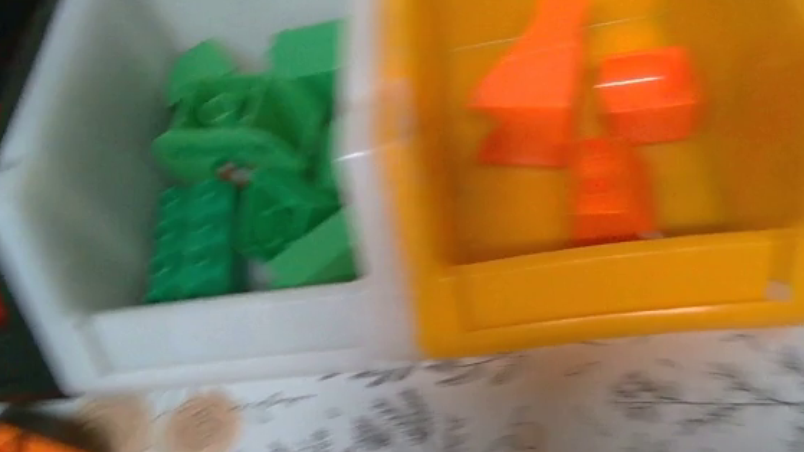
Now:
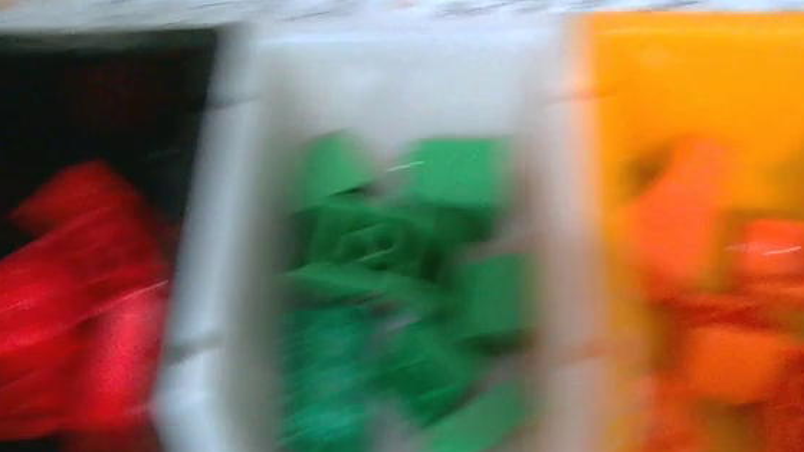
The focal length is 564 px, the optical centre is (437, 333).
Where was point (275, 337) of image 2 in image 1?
[146, 213]
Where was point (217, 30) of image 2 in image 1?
out of view
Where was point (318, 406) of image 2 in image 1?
[183, 267]
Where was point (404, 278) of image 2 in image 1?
[254, 130]
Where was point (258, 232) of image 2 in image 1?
[115, 105]
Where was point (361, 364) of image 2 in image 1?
[227, 227]
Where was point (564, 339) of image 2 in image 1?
[352, 93]
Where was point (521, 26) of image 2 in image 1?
out of view
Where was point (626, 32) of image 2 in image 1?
out of view
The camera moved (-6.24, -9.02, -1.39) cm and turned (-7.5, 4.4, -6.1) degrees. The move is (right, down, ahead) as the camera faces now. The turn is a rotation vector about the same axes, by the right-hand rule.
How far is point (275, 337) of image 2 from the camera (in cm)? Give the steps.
Same point in image 1: (146, 213)
Lens distortion: small
With the camera's turn undone = (146, 213) rotated by (7.5, -4.4, 6.1) degrees = (95, 90)
Disparity in y = 90 - 337 = -247 px
Pixels from centre = 90 - 333 = -243 px
Depth = (focal length · move down - pixels from centre · move ahead) / disparity = (564 · (-9.02) - (-243) · (-1.39)) / (-247) = (-5087.28 - 337.77) / (-247) = -5425.05 / (-247) = 22.0 cm
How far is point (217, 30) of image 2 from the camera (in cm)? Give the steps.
Same point in image 1: out of view, so can't triangulate
Estimated depth ≈ 20.2 cm
